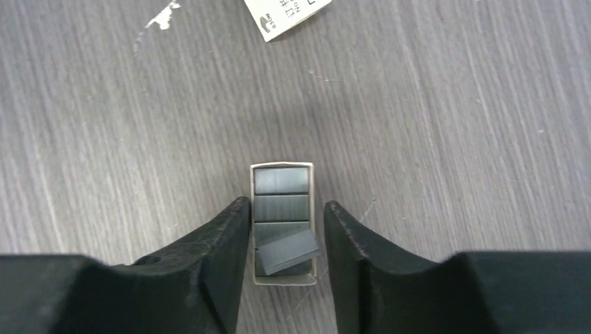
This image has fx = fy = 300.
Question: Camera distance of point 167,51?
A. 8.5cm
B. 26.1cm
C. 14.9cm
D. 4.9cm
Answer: C. 14.9cm

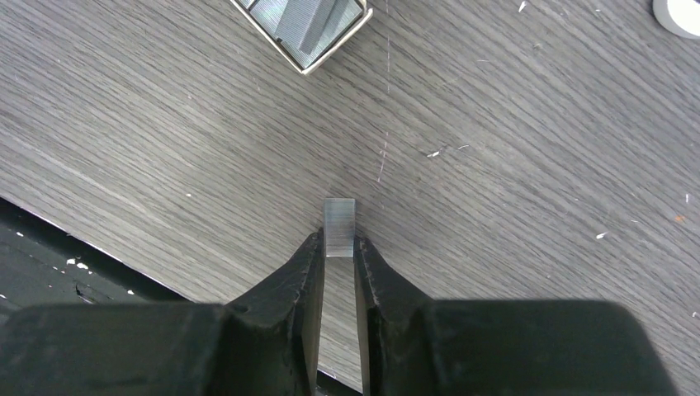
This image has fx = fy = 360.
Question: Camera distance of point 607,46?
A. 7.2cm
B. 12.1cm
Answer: B. 12.1cm

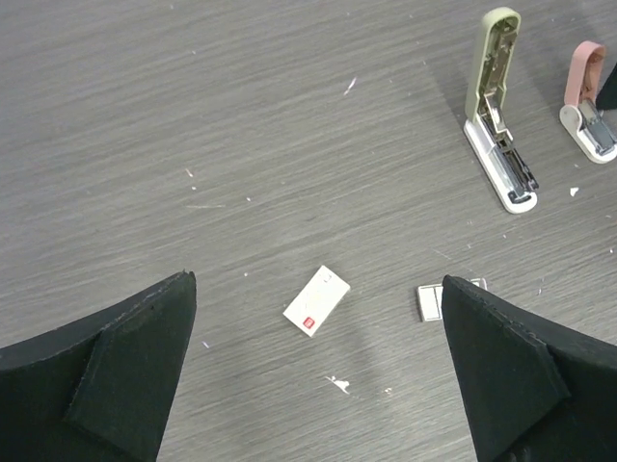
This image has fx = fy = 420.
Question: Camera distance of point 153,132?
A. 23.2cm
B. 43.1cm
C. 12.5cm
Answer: B. 43.1cm

